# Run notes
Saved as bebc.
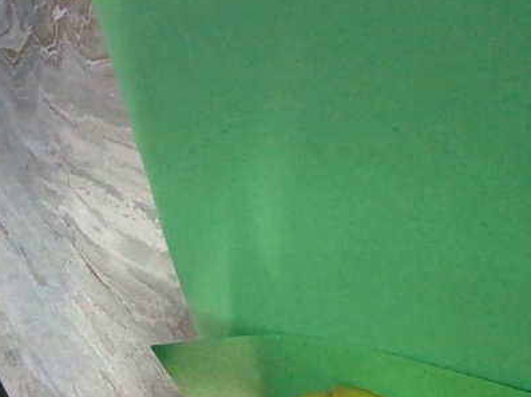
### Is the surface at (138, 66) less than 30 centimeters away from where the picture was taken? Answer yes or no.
yes

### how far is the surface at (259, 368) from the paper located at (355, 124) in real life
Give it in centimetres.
around 6.2 centimeters

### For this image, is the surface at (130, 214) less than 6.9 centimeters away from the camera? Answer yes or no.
no

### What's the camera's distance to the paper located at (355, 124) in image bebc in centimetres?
around 7.2 centimeters

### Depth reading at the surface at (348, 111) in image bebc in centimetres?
around 7.2 centimeters

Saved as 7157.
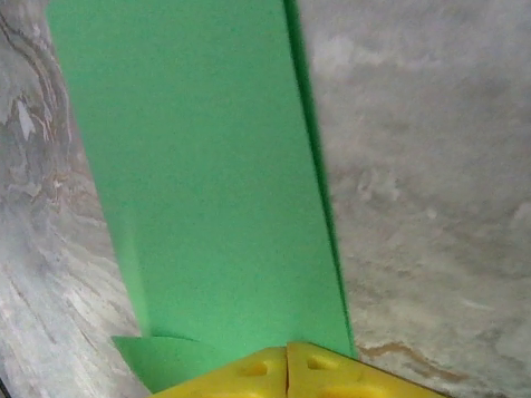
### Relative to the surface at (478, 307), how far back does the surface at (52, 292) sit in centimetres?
around 20.4 centimeters

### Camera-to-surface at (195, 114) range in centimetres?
around 9.7 centimeters

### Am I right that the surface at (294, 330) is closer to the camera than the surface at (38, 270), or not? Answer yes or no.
yes

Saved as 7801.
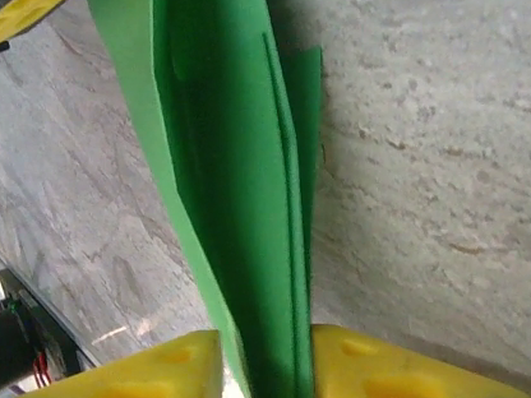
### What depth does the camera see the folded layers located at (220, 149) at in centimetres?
around 10.9 centimeters

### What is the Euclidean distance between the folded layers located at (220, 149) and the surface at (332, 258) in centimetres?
around 3.5 centimeters

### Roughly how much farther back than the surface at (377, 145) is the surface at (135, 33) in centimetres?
around 5.0 centimeters

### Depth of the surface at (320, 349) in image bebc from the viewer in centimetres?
around 9.2 centimeters

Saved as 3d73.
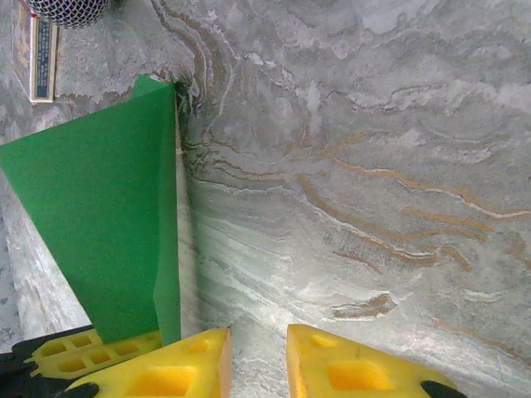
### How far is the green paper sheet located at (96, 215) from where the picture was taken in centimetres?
around 15.9 centimeters

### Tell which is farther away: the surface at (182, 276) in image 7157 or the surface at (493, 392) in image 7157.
the surface at (182, 276) in image 7157

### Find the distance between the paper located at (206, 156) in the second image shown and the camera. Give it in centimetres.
around 9.8 centimeters

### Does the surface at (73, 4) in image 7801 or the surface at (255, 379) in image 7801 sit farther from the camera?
the surface at (73, 4) in image 7801

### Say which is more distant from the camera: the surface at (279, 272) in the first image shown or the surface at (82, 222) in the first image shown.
the surface at (82, 222) in the first image shown

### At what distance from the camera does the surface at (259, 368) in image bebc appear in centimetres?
around 11.1 centimeters

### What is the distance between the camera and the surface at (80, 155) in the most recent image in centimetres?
around 15.1 centimeters

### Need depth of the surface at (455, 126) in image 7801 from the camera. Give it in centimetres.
around 7.8 centimeters

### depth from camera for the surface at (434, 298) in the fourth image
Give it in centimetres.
around 10.3 centimeters

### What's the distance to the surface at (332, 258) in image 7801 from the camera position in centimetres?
around 11.2 centimeters

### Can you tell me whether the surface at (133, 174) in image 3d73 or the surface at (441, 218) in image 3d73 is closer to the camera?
the surface at (441, 218) in image 3d73

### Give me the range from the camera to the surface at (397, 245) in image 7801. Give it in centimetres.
around 9.6 centimeters

